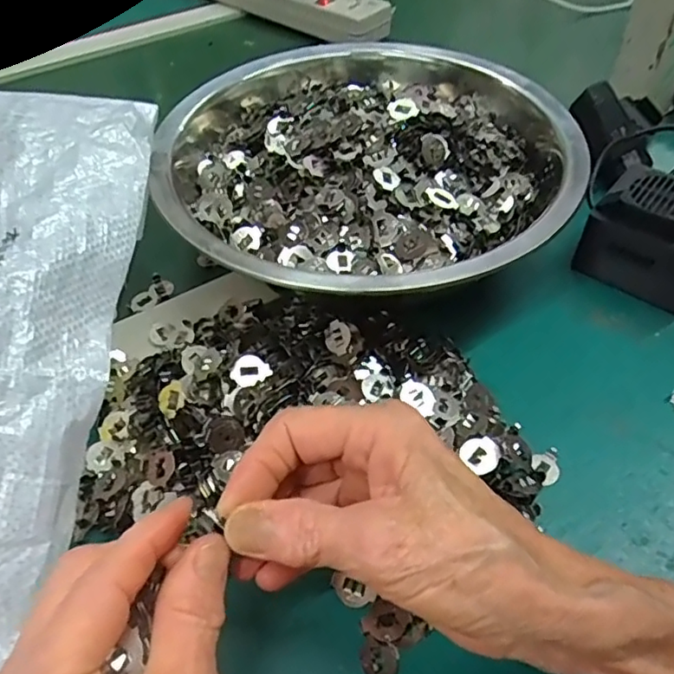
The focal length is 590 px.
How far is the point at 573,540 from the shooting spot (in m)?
0.28

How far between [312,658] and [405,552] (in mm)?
100

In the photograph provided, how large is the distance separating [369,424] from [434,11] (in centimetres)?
72.7

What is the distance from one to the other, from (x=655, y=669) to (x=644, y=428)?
14.9 centimetres

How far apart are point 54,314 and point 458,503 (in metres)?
0.17

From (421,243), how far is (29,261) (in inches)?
7.53

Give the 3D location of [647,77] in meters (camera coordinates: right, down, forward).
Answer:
(0.250, -0.209, 0.477)

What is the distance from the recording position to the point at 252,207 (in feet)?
1.17

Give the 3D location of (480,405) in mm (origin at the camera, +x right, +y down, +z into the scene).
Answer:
(76, 36, 316)

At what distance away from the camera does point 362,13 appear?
2.020 feet

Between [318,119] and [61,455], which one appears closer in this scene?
[61,455]

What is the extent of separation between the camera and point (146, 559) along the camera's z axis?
0.19 meters

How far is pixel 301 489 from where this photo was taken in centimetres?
23.9

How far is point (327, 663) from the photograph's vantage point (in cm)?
24.5

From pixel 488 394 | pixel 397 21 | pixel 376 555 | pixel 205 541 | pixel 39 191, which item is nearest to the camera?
pixel 376 555

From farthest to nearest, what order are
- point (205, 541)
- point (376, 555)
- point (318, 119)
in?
point (318, 119) → point (205, 541) → point (376, 555)

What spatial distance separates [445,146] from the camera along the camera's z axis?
36.7 centimetres

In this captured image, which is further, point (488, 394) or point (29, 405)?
point (488, 394)

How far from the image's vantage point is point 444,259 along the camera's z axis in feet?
1.07

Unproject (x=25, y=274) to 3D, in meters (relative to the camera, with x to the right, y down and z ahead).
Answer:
(-0.119, -0.024, 0.227)

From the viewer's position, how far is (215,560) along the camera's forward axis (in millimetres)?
202

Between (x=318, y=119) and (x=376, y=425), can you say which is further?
(x=318, y=119)

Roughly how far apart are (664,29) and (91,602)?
0.53 m
